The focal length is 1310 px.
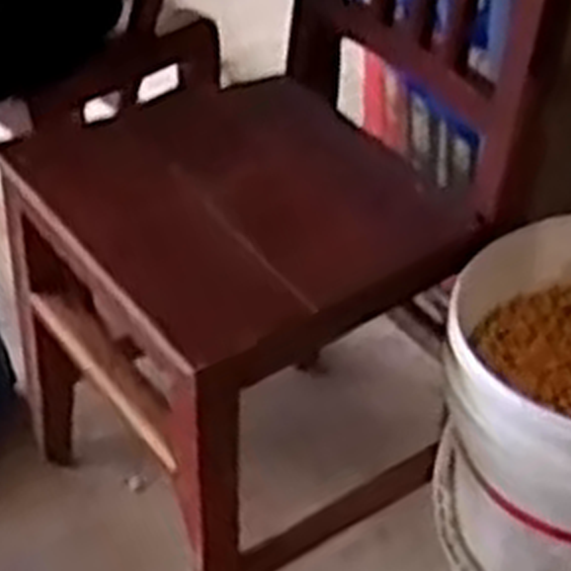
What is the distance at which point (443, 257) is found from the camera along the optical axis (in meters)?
1.142

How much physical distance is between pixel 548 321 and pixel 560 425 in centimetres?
23.9

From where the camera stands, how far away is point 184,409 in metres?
1.057

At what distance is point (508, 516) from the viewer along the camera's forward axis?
1067 millimetres

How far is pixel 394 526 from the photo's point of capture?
53.76 inches

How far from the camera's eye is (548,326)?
1192 mm

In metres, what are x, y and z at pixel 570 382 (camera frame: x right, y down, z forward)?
(0.255, 0.087, 1.167)

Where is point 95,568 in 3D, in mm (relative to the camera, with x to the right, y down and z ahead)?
(-186, 278, 1318)

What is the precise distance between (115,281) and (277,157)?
9.91 inches

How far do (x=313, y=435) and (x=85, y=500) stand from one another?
27.4cm

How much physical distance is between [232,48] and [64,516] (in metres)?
1.498

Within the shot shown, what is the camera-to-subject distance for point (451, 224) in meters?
1.149

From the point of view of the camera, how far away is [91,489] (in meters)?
1.445

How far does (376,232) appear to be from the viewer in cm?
114.8

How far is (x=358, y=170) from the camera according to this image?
1.208 metres

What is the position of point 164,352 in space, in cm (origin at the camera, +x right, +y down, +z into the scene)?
(-9.3, 5.2, 102.5)
